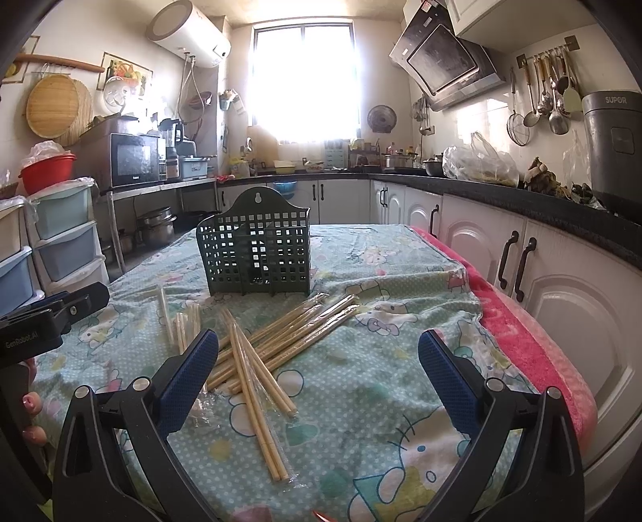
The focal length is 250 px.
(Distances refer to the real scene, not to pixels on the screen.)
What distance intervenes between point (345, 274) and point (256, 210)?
0.631 ft

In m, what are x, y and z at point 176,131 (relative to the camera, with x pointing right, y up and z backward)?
(-0.922, 0.861, -1.232)

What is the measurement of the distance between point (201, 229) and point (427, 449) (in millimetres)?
396

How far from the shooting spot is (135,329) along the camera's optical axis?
26.6 cm

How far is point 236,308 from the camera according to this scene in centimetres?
34.1

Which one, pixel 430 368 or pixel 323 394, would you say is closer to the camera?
pixel 430 368

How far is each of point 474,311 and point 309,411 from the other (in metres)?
0.268

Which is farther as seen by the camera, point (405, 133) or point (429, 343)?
point (405, 133)

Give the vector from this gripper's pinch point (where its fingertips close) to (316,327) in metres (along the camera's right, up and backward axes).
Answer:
(-0.004, -0.041, -0.167)

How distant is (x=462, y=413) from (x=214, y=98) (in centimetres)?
258.1

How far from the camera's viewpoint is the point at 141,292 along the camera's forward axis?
37.2 centimetres

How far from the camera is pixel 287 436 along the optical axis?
151 mm

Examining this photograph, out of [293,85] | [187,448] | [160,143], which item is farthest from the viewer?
[293,85]

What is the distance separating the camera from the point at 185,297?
0.369 meters

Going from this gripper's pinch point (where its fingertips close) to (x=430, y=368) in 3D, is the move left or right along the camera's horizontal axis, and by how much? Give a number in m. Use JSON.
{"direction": "right", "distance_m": 0.047}

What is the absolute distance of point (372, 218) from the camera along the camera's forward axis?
188.3cm

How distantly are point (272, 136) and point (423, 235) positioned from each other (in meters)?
2.106

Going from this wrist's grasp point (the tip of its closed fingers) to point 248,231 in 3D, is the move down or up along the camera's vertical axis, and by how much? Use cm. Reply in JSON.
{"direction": "up", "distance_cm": 9.1}

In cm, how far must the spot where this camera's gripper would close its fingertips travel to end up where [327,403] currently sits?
9.5

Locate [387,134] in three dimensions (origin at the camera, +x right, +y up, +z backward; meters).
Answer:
(0.687, 1.299, -2.152)

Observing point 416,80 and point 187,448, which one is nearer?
point 187,448

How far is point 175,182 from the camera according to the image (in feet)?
4.216

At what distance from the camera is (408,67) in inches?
52.85

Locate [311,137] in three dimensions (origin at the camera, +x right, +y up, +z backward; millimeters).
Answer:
(-76, 1297, -2279)

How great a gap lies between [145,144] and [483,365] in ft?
4.914

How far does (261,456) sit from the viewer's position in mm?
135

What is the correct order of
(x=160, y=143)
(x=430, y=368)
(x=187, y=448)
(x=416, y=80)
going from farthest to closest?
(x=416, y=80) > (x=160, y=143) > (x=187, y=448) > (x=430, y=368)
